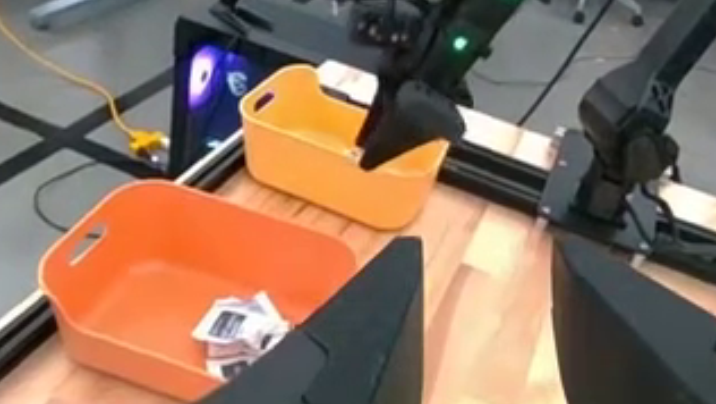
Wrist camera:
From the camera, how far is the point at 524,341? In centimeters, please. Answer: 64
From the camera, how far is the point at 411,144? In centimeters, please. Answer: 61
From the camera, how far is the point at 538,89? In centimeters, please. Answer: 298
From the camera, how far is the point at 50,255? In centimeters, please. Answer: 52
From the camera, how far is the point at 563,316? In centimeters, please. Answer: 10
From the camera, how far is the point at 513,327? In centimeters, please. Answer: 65
